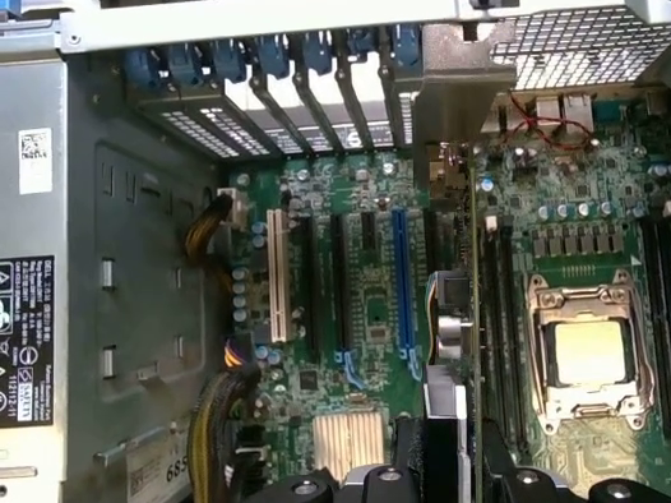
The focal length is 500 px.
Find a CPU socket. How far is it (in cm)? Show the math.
Position in the image: (591, 368)
Endpoints: (587, 287), (594, 416)
Size in the image = sqrt((594 - 587)^2 + (416 - 287)^2) = 129 px
Physical size: about 8.2 cm
Distance = focal length * physical size / size in the image = 500 * 8.2 / 129 = 31.8 cm
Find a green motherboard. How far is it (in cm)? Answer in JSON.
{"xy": [565, 211], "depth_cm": 32.8}
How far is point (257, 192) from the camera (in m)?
0.345
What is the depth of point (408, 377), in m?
0.328
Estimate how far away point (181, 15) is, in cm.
19.8
